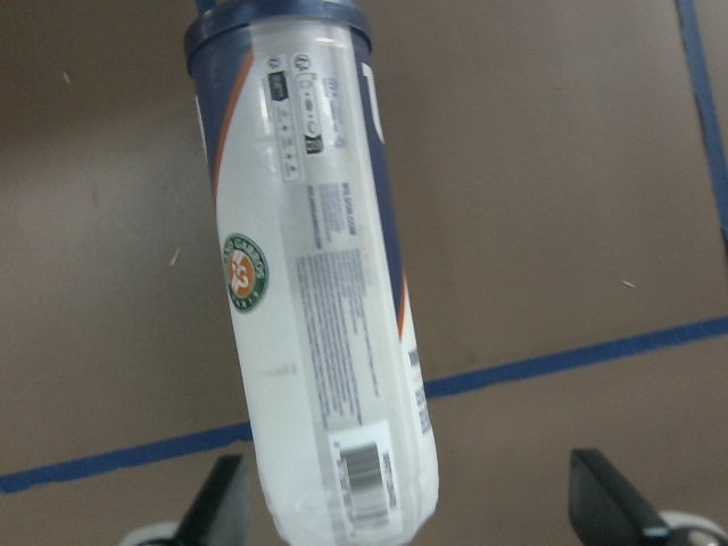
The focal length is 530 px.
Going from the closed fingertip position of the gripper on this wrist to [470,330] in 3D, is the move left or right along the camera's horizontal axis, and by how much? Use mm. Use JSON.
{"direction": "right", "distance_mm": 41}

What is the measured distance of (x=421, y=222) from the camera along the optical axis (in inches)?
10.56

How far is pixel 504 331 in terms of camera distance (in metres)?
0.269

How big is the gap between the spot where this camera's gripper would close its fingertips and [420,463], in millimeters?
38

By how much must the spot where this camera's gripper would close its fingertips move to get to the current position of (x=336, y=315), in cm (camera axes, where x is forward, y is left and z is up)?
(2.9, 2.3, 4.3)

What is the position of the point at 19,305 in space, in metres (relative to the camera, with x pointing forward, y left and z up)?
(0.261, 0.171, -0.015)

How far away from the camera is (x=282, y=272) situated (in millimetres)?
193

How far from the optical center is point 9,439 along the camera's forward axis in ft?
0.853

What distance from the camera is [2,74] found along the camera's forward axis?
0.857ft

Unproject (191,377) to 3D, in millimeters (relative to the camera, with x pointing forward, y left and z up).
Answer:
(264, 87, -51)

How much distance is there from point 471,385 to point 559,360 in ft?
0.154

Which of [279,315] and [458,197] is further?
[458,197]

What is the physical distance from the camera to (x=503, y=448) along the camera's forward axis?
0.269 meters

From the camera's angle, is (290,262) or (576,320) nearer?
(290,262)

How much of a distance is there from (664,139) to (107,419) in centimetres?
31.7

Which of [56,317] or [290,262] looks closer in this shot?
[290,262]

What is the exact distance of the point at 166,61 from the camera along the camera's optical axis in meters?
0.264

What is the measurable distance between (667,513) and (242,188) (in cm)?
26.5

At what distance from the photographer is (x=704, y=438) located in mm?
273

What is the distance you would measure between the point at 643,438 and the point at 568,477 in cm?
4.3

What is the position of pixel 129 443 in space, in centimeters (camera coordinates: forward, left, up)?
(26.2, 11.8, -8.4)

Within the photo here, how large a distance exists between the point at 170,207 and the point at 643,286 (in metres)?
0.244

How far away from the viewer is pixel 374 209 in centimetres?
19.4

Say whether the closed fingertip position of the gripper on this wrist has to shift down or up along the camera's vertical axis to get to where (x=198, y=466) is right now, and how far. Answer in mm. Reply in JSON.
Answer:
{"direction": "down", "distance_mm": 38}

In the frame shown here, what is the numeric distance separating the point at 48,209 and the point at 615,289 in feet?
0.949
